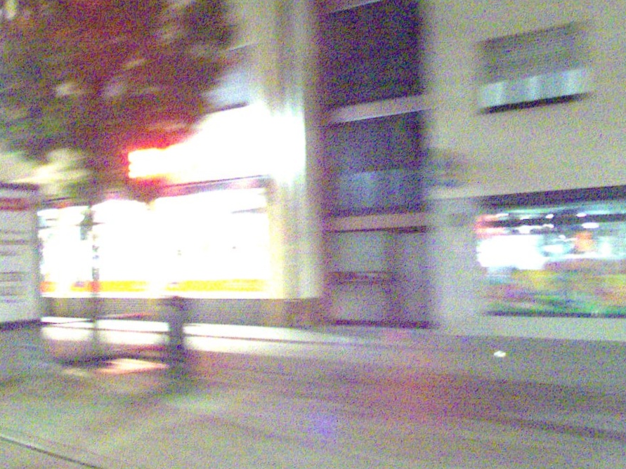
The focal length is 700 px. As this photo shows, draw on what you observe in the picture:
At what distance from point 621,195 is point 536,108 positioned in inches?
82.9

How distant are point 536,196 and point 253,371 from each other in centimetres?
615

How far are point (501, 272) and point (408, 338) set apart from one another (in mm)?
2150

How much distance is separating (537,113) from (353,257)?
196 inches

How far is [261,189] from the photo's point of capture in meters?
15.7

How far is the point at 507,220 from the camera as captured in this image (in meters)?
14.2

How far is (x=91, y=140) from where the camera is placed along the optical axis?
9.11m

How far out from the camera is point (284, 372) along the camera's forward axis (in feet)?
32.6

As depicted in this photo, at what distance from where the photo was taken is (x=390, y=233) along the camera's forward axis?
50.0ft

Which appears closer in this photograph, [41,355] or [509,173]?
[41,355]

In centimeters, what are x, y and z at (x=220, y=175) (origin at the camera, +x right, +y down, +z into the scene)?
(-222, -136, 1674)

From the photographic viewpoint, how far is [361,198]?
615 inches

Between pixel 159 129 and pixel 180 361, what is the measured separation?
3.08 metres

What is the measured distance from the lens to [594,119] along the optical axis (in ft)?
40.4

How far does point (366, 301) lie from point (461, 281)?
2.68 m

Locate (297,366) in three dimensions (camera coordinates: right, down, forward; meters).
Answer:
(-0.24, 1.94, 10.54)

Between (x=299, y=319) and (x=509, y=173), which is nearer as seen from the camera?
(x=509, y=173)

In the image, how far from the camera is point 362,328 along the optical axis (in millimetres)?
15520

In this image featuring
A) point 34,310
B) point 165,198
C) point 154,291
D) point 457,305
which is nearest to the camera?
point 34,310

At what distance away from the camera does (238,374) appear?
382 inches

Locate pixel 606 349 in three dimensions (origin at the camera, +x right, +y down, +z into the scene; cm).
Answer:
(470, 181, 1138)

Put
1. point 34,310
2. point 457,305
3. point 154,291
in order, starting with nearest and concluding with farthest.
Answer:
1. point 34,310
2. point 457,305
3. point 154,291

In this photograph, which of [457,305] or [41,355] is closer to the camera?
[41,355]
